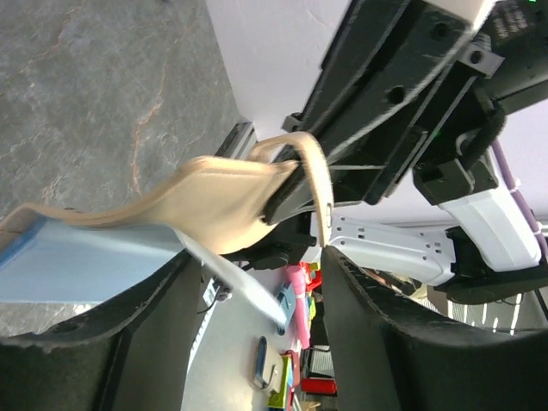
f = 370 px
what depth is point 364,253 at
47.1 centimeters
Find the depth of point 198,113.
53.8 centimeters
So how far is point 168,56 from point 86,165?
21.2 centimeters
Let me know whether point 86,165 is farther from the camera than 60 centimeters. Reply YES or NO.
NO
